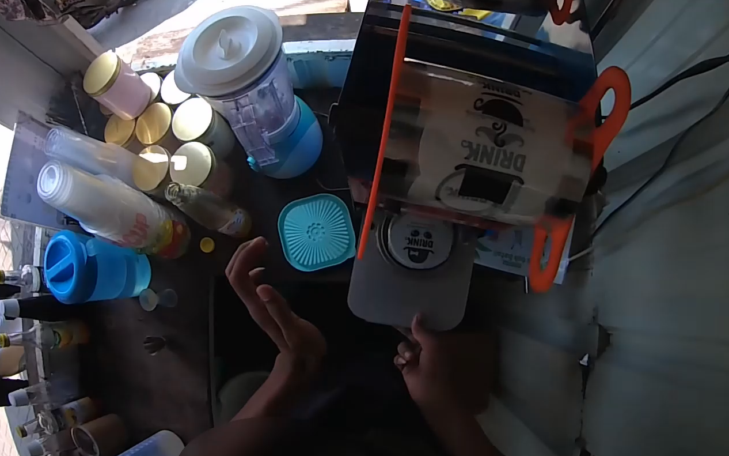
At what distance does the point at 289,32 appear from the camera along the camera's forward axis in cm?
62.5

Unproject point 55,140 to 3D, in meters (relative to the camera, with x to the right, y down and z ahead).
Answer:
(-0.501, -0.123, 0.397)

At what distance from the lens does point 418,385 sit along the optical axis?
0.459 meters

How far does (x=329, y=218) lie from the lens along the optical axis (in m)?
0.669

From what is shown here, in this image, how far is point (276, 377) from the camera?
0.360m

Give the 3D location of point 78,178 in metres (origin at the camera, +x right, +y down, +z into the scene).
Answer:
(-0.378, -0.052, 0.354)

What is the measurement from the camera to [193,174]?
0.562 metres

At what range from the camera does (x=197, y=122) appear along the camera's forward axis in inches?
22.81

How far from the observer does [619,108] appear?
15.6cm

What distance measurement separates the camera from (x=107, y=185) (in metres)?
0.417

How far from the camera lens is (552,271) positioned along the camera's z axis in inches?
8.67

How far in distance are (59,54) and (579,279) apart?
114.5 centimetres

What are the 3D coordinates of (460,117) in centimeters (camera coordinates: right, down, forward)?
(5.5, -6.1, 18.8)
